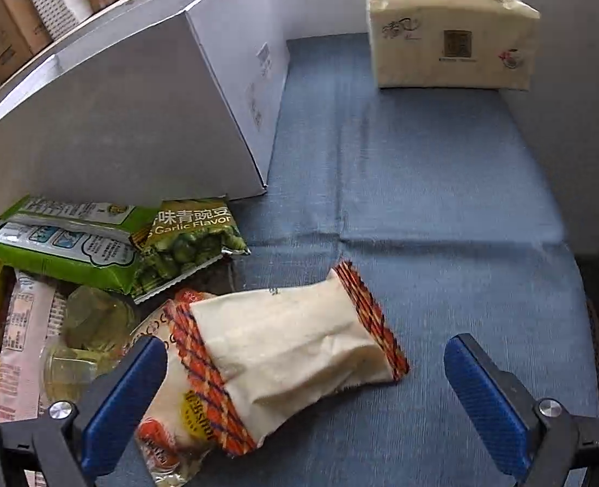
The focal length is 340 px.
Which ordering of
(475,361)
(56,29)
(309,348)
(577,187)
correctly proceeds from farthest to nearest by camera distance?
(56,29) > (577,187) > (309,348) > (475,361)

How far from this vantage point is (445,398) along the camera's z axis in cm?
11.5

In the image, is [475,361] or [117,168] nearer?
[475,361]

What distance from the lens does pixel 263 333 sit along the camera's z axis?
0.117 metres

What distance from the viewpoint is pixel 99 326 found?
5.93 inches

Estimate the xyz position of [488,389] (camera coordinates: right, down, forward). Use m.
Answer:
(0.051, 0.040, 0.074)

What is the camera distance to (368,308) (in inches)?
5.20

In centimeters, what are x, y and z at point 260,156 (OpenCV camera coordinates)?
(-2.4, -5.2, 19.7)

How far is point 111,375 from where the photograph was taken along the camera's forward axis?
81 millimetres

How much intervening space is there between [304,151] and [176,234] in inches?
4.29

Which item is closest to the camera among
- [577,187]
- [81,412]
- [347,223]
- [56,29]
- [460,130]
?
[81,412]

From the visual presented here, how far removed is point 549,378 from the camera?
10.5 cm

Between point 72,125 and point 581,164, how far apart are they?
2.111 ft

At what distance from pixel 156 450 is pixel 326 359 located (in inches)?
3.39

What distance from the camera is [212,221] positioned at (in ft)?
0.531

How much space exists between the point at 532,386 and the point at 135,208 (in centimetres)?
24.3

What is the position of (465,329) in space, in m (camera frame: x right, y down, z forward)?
(0.071, 0.037, 0.129)

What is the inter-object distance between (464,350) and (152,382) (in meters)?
0.101

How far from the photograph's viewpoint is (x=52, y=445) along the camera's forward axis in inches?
1.91

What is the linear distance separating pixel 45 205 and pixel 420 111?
0.925ft

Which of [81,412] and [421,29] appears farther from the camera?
[421,29]

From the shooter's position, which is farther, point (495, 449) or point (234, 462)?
point (234, 462)

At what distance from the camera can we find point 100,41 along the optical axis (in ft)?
0.927
